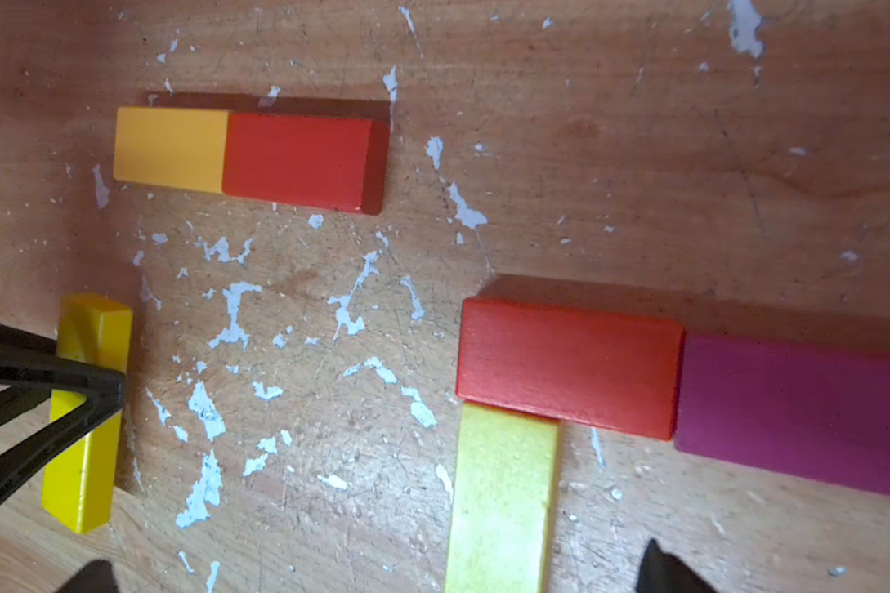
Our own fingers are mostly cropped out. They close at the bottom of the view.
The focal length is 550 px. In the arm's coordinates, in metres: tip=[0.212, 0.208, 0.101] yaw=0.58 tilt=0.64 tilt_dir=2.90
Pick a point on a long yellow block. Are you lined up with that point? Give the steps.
Long yellow block: pixel (500, 560)
Going straight down, the gripper lands at: (501, 459)
Offset right in the picture ≈ 0.000 m
Offset up in the picture ≈ -0.029 m
Picture right, in the arm's axes = (cos(yaw), sin(yaw)) = (cos(0.58), sin(0.58)) = (0.836, 0.548)
Picture up, in the arm's axes = (-sin(yaw), cos(yaw)) = (-0.548, 0.836)
Move = offset right · picture right + offset up · picture up = 0.000 · (0.836, 0.548) + (-0.029) · (-0.548, 0.836) = (0.016, -0.024) m
Target = tip + move = (0.212, 0.208) + (0.016, -0.024) = (0.228, 0.184) m
Distance to move = √(0.016² + (-0.024)²) = 0.029 m
Lined up (within 0.02 m)? 0.029 ≥ 0.02, so no
